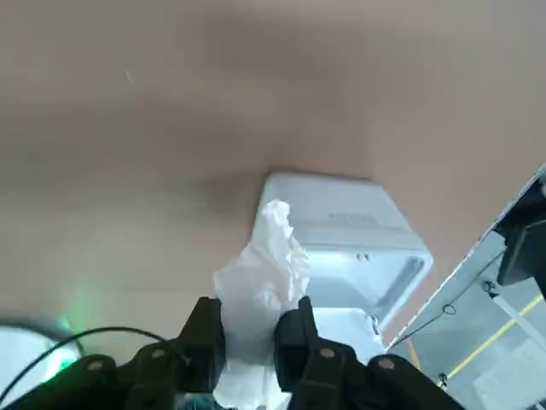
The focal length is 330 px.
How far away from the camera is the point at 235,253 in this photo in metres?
0.423

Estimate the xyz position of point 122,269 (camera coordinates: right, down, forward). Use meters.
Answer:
(-0.192, 0.076, 0.411)

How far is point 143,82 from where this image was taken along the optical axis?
0.276m

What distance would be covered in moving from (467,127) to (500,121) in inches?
1.46

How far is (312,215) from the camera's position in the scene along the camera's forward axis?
29.7 cm

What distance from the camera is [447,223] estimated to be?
44.9cm

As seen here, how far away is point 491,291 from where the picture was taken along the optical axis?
150.1 cm

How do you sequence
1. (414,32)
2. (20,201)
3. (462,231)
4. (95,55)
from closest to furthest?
(95,55), (414,32), (20,201), (462,231)

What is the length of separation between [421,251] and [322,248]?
3.64 inches

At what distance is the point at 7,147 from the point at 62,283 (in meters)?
0.192

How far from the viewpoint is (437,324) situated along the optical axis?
1648mm

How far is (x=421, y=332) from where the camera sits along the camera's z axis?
168.2 cm

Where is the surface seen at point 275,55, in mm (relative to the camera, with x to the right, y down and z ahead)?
(0, -130, 278)

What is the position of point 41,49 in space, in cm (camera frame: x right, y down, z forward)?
(-17.8, -12.1, 24.8)

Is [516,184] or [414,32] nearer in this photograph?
[414,32]

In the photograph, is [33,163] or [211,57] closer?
[211,57]

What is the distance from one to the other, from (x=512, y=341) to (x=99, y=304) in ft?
6.484

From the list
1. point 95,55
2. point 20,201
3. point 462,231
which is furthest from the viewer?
point 462,231

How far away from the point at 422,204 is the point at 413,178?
1.93 inches

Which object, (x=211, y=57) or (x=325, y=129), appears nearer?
(x=211, y=57)

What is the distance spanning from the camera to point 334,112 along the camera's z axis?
31.9 cm

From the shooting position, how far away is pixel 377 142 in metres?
0.349

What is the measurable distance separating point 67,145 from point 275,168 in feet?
0.646
